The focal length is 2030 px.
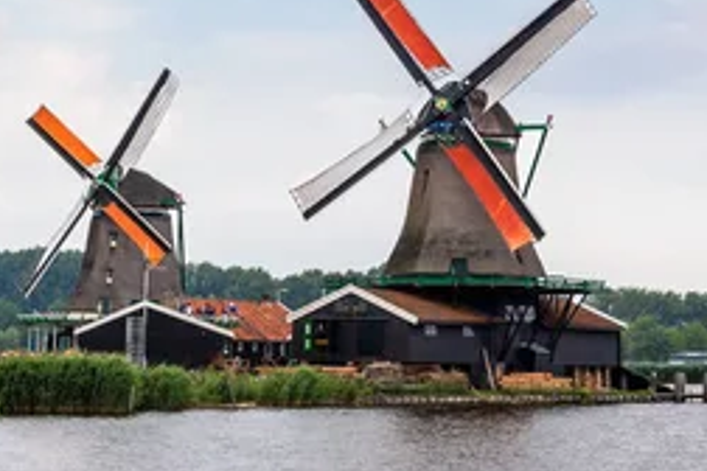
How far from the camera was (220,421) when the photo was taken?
70368 mm

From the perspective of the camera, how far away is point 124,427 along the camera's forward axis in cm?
6451

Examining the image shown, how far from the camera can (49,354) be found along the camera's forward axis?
74.6m

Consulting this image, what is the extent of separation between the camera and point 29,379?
7199 cm

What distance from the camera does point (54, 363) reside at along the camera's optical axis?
72138mm

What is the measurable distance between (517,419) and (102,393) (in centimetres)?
1516

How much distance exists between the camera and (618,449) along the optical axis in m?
57.1

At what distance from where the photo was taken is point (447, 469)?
46925 mm

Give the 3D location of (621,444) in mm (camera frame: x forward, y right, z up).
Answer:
(60128, 7925, -6176)

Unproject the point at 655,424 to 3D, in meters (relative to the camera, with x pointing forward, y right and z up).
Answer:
(76.22, 11.31, -7.10)

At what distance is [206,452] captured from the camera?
170 ft

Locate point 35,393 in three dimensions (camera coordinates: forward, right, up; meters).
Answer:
(72.13, -11.25, -5.59)

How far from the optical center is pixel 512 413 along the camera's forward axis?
79.4 meters
